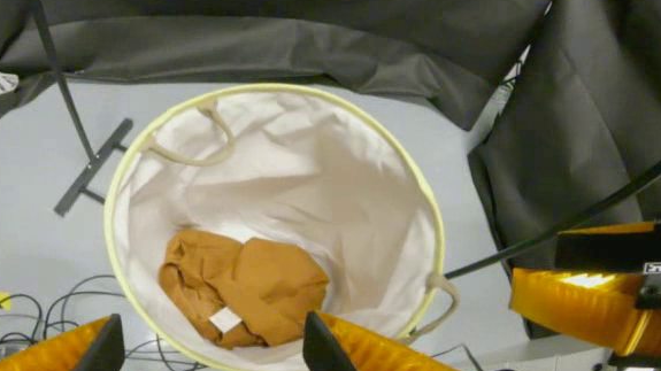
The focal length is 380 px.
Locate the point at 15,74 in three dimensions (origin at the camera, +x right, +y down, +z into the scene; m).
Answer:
(-0.817, -0.343, 0.668)

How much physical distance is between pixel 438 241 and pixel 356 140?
18.7 centimetres

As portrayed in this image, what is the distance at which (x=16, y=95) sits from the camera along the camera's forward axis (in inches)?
27.37

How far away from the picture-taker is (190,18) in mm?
786

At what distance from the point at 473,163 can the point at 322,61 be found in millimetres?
606

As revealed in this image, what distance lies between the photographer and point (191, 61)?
0.852m

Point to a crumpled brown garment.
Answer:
[244, 287]

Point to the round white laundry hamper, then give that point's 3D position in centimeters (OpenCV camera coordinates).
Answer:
[393, 146], at (8.0, -5.3, 45.0)

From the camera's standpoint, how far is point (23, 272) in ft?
1.910

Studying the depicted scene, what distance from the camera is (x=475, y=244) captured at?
40.53 inches

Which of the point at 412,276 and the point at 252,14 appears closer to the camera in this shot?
the point at 412,276

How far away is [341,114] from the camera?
47.0 centimetres

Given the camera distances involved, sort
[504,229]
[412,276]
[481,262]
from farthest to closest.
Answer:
1. [504,229]
2. [481,262]
3. [412,276]

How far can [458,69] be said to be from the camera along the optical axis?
1.121 metres

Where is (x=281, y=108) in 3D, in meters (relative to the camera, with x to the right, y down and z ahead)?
(-0.062, -0.114, 0.466)

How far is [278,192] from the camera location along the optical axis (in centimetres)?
61.0

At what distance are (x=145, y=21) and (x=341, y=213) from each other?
2.329 ft

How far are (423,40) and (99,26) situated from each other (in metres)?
0.928

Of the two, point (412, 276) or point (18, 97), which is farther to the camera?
point (18, 97)
